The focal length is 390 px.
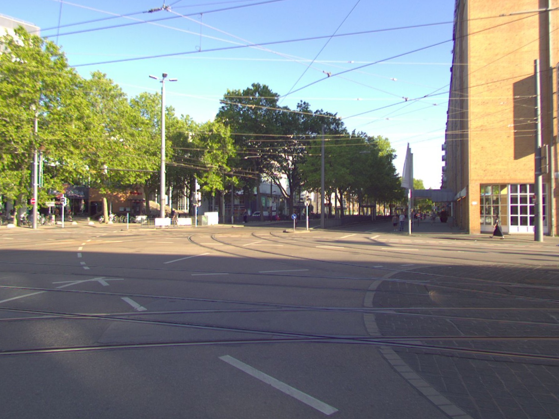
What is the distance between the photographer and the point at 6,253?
1438 cm

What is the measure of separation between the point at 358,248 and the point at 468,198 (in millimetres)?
19801

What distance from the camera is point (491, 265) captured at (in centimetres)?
1261

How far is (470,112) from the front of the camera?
31.0 metres

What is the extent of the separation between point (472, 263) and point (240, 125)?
43.7 m

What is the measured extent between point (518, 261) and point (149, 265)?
12258mm

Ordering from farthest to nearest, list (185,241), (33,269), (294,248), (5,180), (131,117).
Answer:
(131,117), (5,180), (185,241), (294,248), (33,269)

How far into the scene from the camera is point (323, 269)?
36.7 ft

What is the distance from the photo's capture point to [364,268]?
11584mm

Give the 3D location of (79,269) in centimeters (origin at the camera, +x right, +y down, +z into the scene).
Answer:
(-553, 160, 1065)

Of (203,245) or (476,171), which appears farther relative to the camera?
(476,171)

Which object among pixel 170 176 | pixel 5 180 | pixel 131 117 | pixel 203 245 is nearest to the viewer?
pixel 203 245

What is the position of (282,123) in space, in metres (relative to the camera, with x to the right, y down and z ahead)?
(0.43, -11.89, 55.19)

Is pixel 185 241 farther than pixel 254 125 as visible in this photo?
No

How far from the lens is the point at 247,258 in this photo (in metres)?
13.8

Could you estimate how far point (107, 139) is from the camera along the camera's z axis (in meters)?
49.4

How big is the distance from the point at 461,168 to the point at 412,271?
3290 cm

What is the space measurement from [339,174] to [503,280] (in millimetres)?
31660

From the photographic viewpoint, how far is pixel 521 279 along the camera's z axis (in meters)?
9.55

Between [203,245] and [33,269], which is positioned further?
[203,245]

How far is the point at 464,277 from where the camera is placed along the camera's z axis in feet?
32.5

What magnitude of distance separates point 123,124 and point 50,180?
11254 mm

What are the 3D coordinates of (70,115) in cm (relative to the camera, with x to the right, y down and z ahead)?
(-2192, -958, 3998)
